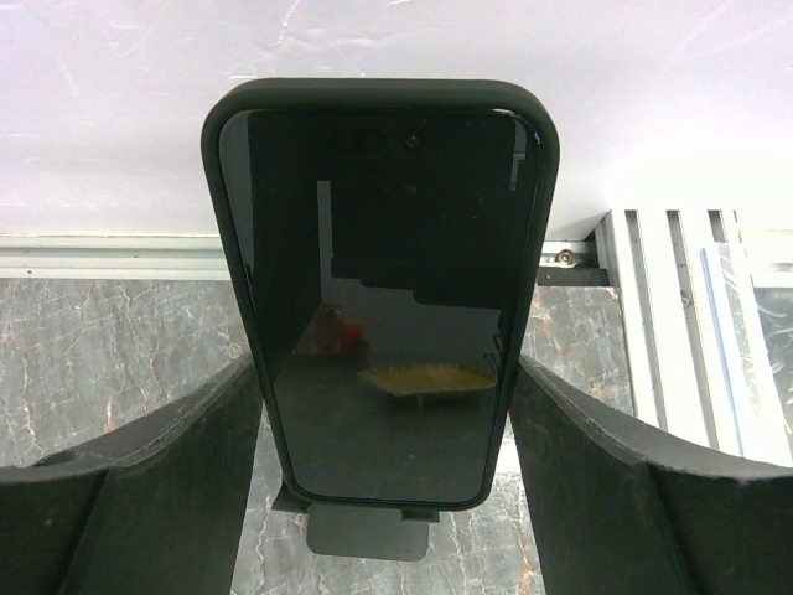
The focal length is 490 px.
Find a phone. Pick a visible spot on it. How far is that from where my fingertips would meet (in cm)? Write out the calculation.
Where the fingertips would meet: pixel (388, 366), depth ≈ 14.9 cm
Phone: pixel (384, 205), depth ≈ 10.7 cm
Forward = object depth - fingertip depth = 10.7 - 14.9 = -4.2 cm
Right of the fingertips ≈ 0.0 cm
Down from the fingertips ≈ -4.1 cm
Straight-line distance = √(forward² + right² + down²) = √((-4.2)² + 0.0² + (-4.1)²) = 5.9 cm
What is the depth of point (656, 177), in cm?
30.5
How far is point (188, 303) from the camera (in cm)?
32.9
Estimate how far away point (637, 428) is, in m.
0.090
